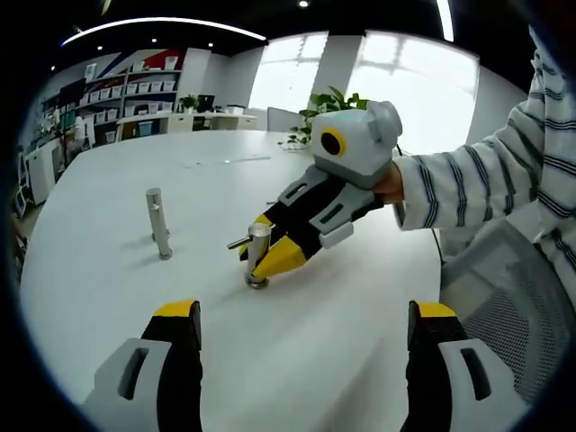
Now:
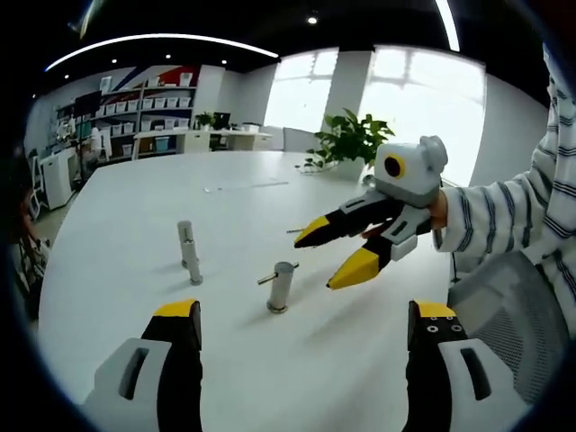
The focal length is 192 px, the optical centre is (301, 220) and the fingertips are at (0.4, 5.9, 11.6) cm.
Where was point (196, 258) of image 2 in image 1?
[165, 230]
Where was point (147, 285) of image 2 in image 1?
[116, 261]
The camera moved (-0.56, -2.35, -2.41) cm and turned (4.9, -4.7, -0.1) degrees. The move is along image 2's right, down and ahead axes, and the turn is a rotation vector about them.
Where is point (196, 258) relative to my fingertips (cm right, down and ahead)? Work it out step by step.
Match in image 1: (165, 230)
Lens distortion: too large to triangulate
Depth ≈ 20.0 cm
Right of the camera ≈ -12.6 cm
Down from the camera ≈ 4.5 cm
Offset = (right, down, depth) - fingertips = (-12.6, 4.5, 20.0) - (0.4, 5.9, 11.6) = (-13.0, -1.4, 8.4) cm
Between the fingers? no
